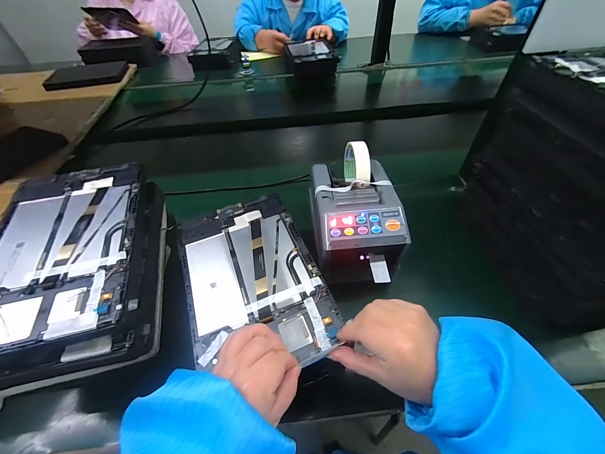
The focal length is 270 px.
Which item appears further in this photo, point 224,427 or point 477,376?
point 477,376

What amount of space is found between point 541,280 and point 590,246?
0.07 meters

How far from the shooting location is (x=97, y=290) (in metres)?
0.27

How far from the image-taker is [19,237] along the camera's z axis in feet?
1.01

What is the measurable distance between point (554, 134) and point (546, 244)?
0.440 feet

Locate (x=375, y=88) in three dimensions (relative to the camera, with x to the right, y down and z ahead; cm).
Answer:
(29.4, -55.9, 111.2)

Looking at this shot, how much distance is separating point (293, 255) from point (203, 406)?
0.610 feet

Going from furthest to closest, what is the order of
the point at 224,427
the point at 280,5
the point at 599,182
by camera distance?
the point at 280,5, the point at 599,182, the point at 224,427

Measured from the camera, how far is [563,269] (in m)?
0.33

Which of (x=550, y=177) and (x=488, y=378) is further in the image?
(x=550, y=177)

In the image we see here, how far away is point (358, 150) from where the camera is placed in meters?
0.40

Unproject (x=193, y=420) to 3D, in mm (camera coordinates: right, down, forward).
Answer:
(-72, 127, 181)

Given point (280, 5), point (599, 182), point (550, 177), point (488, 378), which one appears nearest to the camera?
point (488, 378)

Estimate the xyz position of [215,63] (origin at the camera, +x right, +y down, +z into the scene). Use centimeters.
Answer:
(-32.2, -60.3, 101.6)

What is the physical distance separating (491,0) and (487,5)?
0.087 ft

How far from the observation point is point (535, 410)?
0.739 ft

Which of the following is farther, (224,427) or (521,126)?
(521,126)

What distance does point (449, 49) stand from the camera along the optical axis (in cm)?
130.1

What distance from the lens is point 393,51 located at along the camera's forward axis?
1467 mm

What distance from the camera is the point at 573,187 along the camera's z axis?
0.31m

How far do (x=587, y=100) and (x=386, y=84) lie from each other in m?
2.31

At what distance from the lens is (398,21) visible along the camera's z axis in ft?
5.12

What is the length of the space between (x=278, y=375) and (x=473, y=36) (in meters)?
1.55
